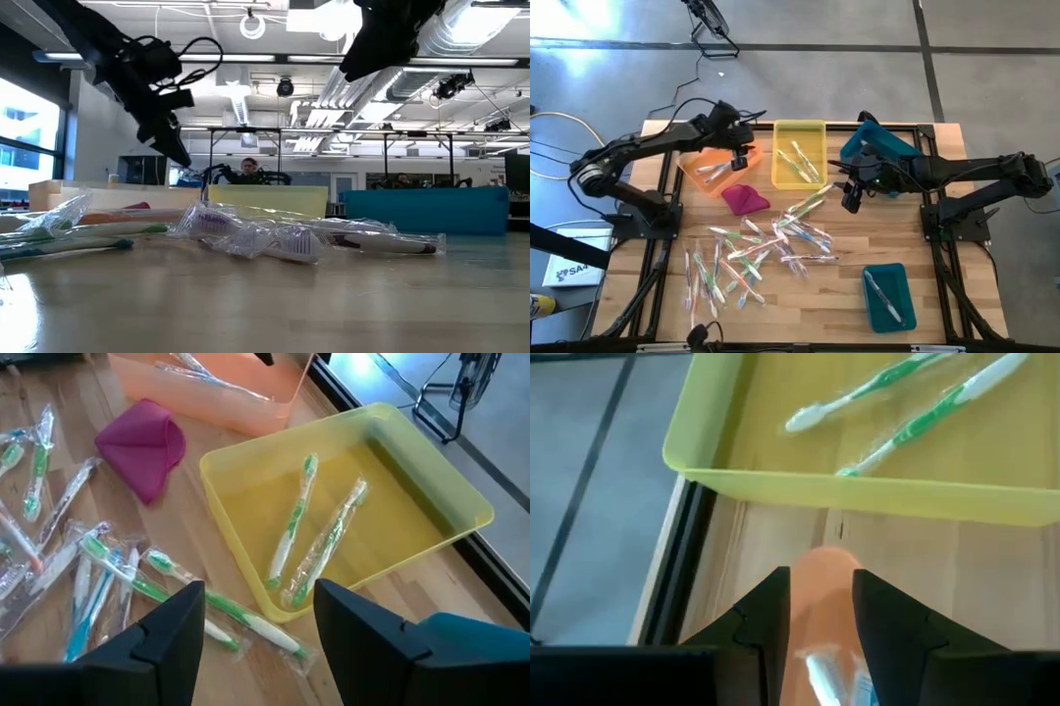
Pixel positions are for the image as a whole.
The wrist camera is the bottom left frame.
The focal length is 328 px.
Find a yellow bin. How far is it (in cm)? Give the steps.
Location: (429, 504)
Edge pixels: (309, 421), (383, 575)
Apparent size = sqrt((383 - 309)^2 + (575 - 421)^2) = 171 px
Physical size: about 18.9 cm
Distance from the camera = focal length * physical size / apparent size = 328 * 18.9 / 171 = 36.3 cm
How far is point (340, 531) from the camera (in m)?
0.365
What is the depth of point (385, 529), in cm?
37.7
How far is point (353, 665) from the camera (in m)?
0.078
